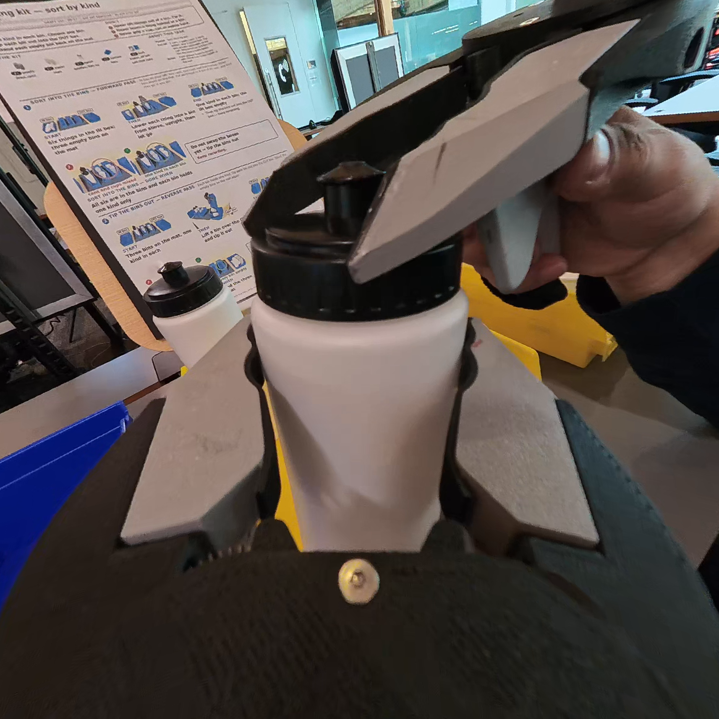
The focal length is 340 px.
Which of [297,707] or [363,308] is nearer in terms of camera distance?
[297,707]

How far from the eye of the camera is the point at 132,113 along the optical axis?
413 millimetres

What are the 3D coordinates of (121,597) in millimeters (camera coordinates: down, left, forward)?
(36, 36, 54)

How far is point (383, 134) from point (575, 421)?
112 millimetres

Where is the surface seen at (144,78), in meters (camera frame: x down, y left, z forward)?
(-0.364, 0.276, 0.424)

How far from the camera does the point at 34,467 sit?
0.350 meters

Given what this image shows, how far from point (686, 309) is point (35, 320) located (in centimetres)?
99.6

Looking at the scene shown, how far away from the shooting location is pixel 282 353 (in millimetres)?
93

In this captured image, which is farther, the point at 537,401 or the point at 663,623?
the point at 537,401

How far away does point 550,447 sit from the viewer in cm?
7.5

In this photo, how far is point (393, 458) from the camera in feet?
0.347

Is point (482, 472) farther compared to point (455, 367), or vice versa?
point (455, 367)

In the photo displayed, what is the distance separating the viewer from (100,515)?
64 mm

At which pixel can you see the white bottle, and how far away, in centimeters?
(361, 413), 9.5 centimeters

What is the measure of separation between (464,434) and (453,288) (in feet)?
0.129

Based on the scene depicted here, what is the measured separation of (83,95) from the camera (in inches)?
15.63

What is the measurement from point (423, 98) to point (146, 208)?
419 millimetres

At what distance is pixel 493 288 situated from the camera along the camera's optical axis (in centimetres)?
18.9
